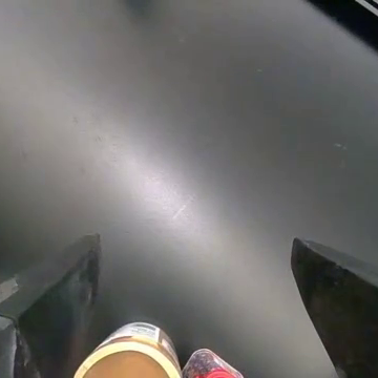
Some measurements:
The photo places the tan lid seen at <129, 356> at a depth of 17 cm.
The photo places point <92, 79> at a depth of 33 cm.
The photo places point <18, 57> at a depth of 33 cm.
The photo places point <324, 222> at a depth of 31 cm.
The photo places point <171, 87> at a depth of 34 cm.
